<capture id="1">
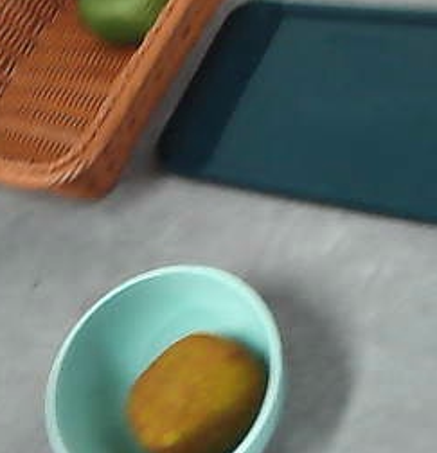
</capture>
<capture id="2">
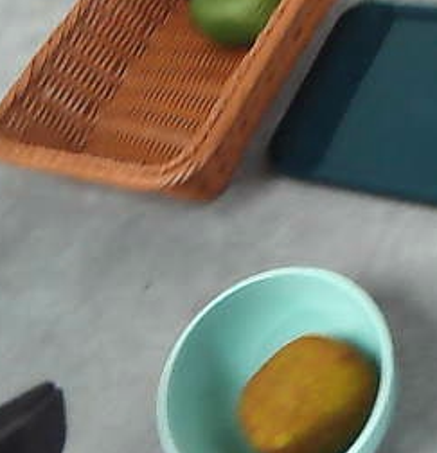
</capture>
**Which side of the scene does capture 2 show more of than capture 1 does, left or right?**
left

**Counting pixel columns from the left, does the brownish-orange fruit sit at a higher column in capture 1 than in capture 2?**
no

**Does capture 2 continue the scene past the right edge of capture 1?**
no

